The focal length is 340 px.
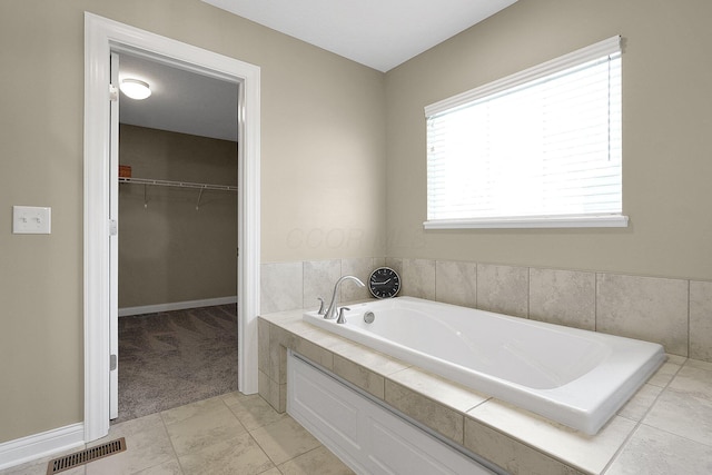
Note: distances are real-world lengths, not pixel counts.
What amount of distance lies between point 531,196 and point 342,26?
5.59 feet

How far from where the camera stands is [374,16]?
226 centimetres

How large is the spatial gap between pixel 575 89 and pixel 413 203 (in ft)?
4.31

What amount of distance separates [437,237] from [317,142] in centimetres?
117

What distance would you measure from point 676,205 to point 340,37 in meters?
2.26

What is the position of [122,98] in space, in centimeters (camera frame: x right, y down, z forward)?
(-249, -149, 367)

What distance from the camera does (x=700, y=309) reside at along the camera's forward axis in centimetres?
150

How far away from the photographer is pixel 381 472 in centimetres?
141

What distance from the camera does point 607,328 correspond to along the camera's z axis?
176 centimetres

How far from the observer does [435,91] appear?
2.63 meters

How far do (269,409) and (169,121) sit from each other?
3823 millimetres

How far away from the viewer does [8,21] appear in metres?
1.58

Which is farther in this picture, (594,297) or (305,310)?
(305,310)

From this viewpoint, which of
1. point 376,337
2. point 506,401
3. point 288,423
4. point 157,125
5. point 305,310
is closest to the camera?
point 506,401

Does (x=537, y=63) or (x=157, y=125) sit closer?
(x=537, y=63)

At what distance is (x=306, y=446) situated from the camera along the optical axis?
1.73m

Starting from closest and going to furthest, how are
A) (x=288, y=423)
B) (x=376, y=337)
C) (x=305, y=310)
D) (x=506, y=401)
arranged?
1. (x=506, y=401)
2. (x=376, y=337)
3. (x=288, y=423)
4. (x=305, y=310)

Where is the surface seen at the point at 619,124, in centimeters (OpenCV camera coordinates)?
(132, -57, 173)

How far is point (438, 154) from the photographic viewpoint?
8.70ft

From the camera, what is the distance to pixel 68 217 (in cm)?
171

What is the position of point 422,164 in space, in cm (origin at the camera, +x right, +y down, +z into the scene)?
(53, -59, 276)

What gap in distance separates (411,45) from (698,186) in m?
1.99
